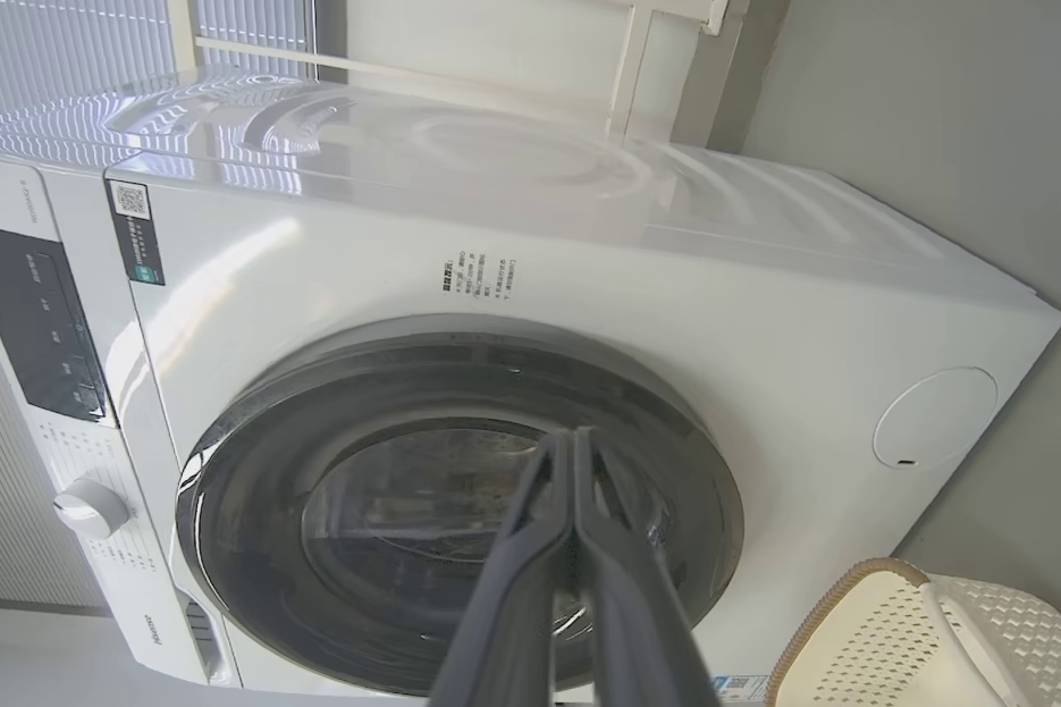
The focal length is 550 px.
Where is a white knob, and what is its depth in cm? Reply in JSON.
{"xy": [89, 505], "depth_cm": 43.7}
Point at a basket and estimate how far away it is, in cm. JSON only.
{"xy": [901, 698], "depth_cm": 50.6}
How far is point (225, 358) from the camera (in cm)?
37.4
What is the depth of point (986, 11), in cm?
52.3
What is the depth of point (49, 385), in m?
0.39
